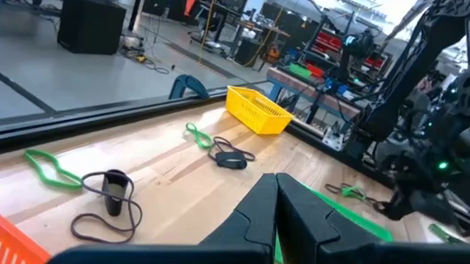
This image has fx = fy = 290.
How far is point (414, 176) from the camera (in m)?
0.45
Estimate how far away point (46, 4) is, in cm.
340.5
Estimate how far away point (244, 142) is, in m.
0.59
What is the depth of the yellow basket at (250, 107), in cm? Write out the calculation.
Actual size ≈ 16.2 cm
Opposite edges: (228, 92), (283, 130)
Size in pixels = √((283 − 228)² + (130 − 92)²) = 67 px
Distance = focal length × actual size ÷ size in pixels = 290 × 16.2 ÷ 67 = 70.1 cm
